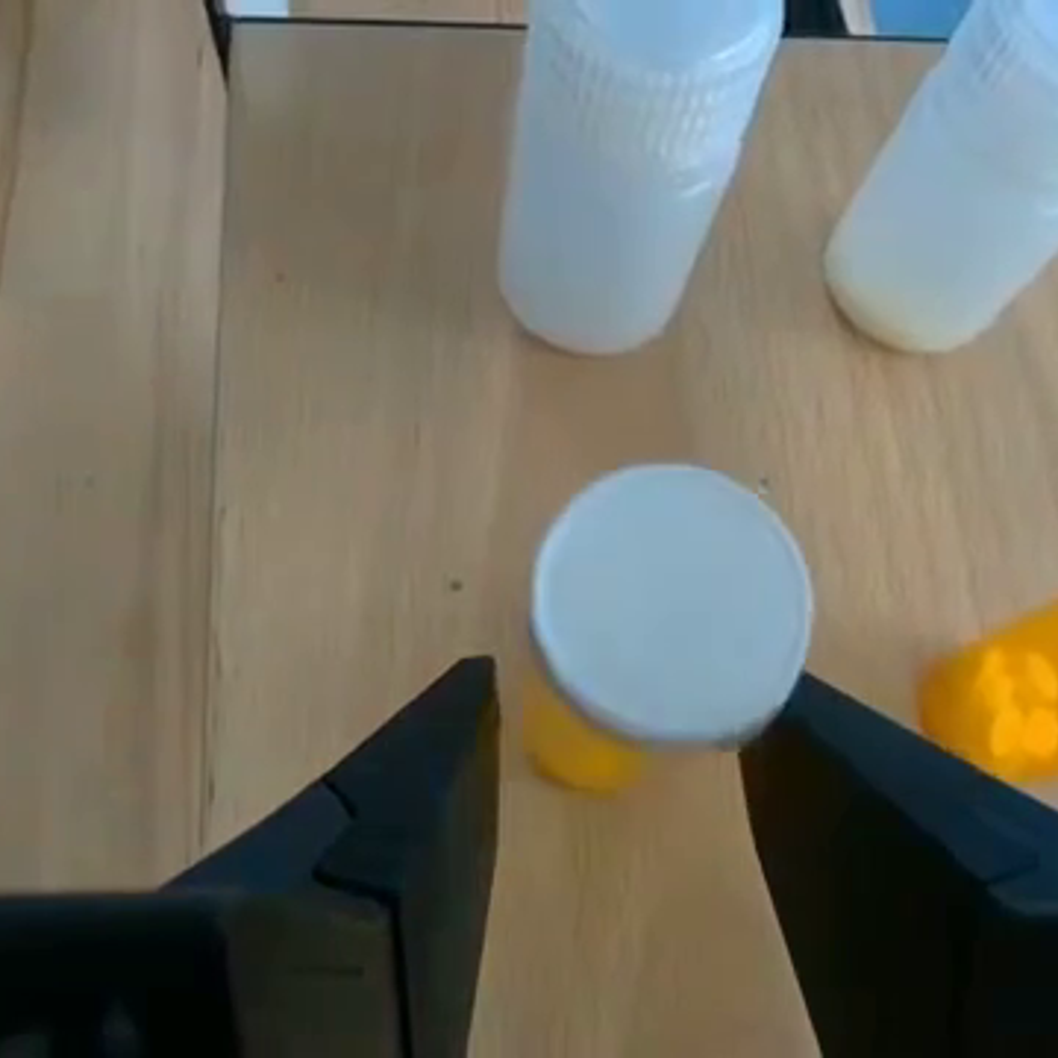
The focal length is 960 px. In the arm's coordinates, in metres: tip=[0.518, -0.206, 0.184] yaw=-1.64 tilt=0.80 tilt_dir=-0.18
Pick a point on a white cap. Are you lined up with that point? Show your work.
White cap: pixel (671, 592)
Going straight down, the gripper lands at: (634, 691)
Error right in the image ≈ -0.002 m
Error up in the image ≈ 0.002 m
Image right, in the arm's axes = (cos(yaw), sin(yaw)) = (cos(-1.64), sin(-1.64)) = (-0.069, -0.998)
Image up, in the arm's axes = (-sin(yaw), cos(yaw)) = (0.998, -0.069)
Move = error right × image right + error up × image up = -0.002 × (-0.069, -0.998) + 0.002 × (0.998, -0.069) = (0.002, 0.002) m
Goal = tip + move = (0.518, -0.206) + (0.002, 0.002) = (0.520, -0.204) m
Distance to move = √(0.002² + 0.002²) = 0.003 m
Lined up (within 0.02 m)? 0.003 < 0.02, so yes
